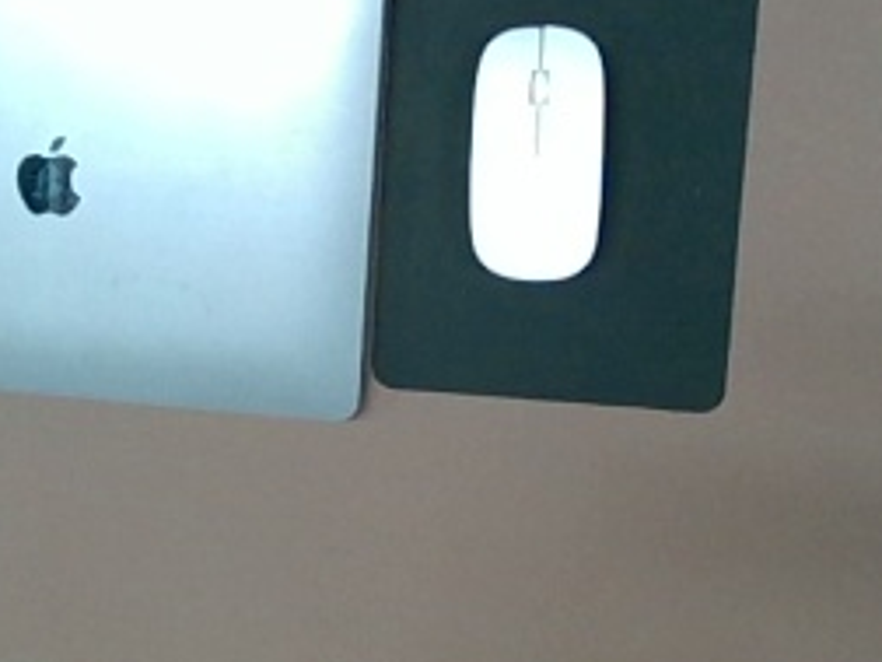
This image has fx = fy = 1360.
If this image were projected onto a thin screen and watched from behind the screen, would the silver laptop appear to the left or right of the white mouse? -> right
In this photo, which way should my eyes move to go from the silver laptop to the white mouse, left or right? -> right
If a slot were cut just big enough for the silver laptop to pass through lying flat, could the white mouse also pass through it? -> yes
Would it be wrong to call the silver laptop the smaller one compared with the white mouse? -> yes
